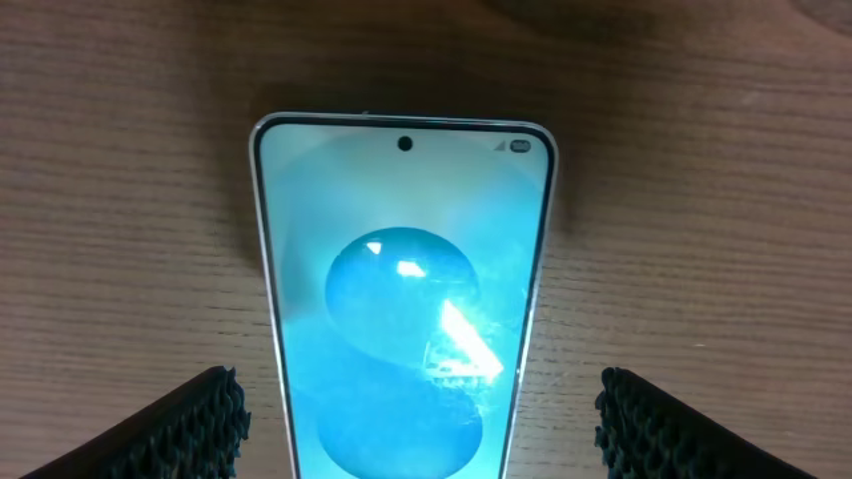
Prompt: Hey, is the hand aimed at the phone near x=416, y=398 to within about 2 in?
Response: yep

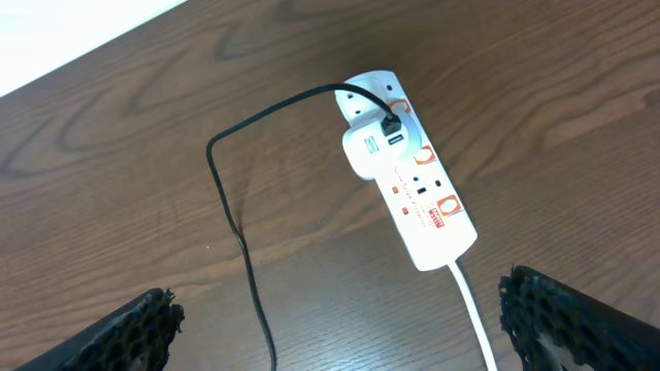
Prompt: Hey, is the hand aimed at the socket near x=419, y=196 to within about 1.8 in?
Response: nope

